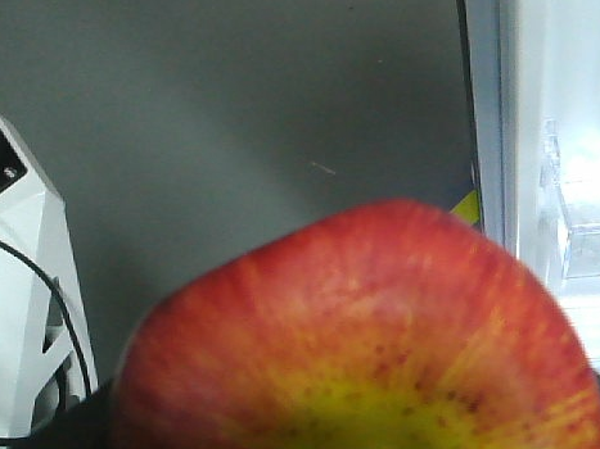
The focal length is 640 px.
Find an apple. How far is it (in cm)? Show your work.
Pixel: (370, 385)
Opposite edges: (116, 376), (595, 376)
Apparent size = 595 - 116 = 479 px
Physical size ~ 6.4 cm
Distance = focal length * physical size / apparent size = 640 * 6.4 / 479 = 8.6 cm
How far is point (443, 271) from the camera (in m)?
0.084
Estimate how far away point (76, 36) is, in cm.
174.5
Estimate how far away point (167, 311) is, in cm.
8.6
